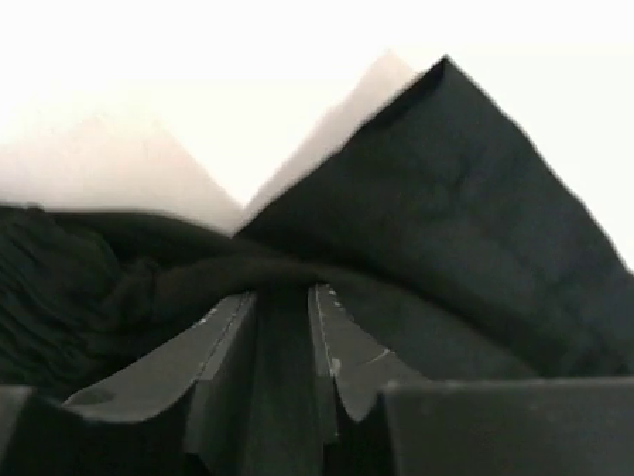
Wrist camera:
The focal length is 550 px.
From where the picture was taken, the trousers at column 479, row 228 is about 0.171m away.
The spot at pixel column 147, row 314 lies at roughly 0.149m from the camera.
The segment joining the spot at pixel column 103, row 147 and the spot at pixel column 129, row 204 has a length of 0.018m.
